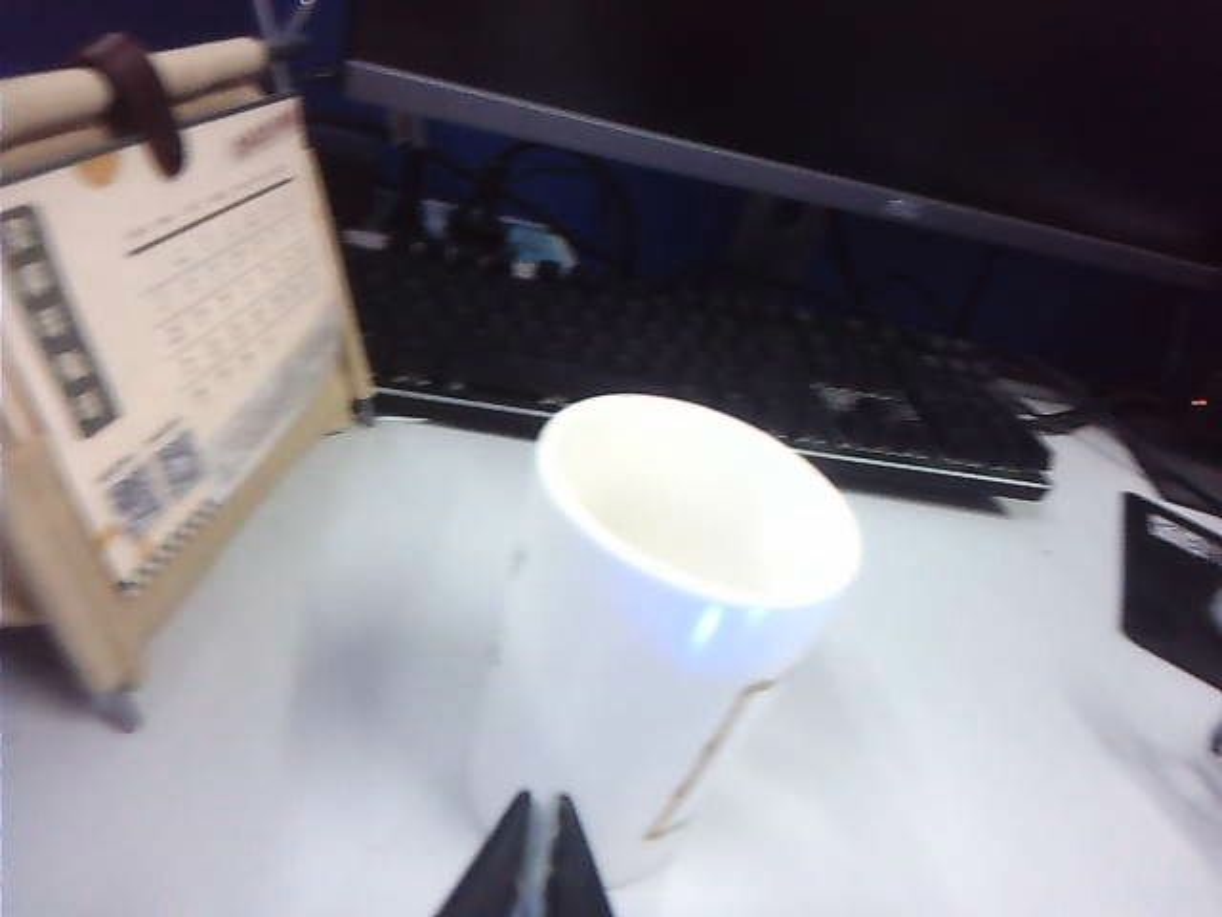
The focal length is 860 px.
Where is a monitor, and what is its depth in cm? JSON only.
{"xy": [1037, 125], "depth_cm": 50.8}
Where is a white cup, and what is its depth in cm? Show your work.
Location: (690, 553)
Opposite edges: (558, 792), (738, 421)
Size in pixels = √((738 − 558)² + (792 − 421)²) = 412 px
Physical size ≈ 11.1 cm
Distance = focal length × physical size / size in pixels = 860 × 11.1 / 412 = 23.2 cm
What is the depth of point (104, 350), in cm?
24.0
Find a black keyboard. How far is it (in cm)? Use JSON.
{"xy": [485, 348], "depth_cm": 42.9}
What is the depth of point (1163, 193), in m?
0.574
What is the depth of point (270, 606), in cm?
30.0
